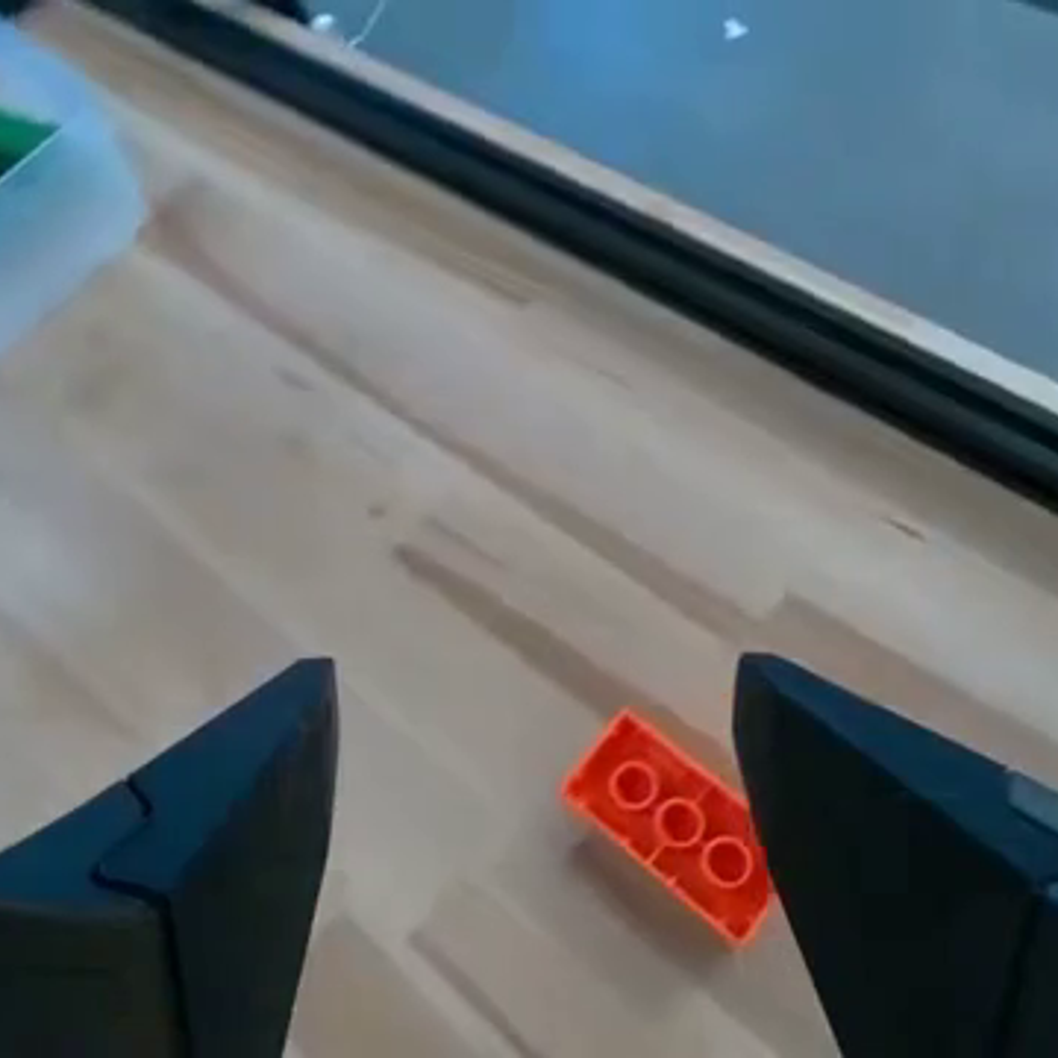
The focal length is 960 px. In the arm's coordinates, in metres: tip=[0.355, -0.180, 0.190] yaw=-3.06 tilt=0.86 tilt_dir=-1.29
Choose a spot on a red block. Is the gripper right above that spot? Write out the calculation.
Red block: pixel (674, 824)
Going straight down, the gripper lands at: (643, 899)
Error right in the picture ≈ 0.012 m
Error up in the picture ≈ 0.018 m
Picture right, in the arm's axes = (cos(yaw), sin(yaw)) = (cos(-3.06), sin(-3.06)) = (-0.997, -0.082)
Picture up, in the arm's axes = (-sin(yaw), cos(yaw)) = (0.082, -0.997)
Move = error right × picture right + error up × picture up = 0.012 × (-0.997, -0.082) + 0.018 × (0.082, -0.997) = (-0.010, -0.019) m
New position = tip + move = (0.355, -0.180) + (-0.010, -0.019) = (0.345, -0.199) m
Distance to move = √((-0.010)² + (-0.019)²) = 0.021 m
Lined up (within 0.02 m)? 0.021 ≥ 0.02, so no
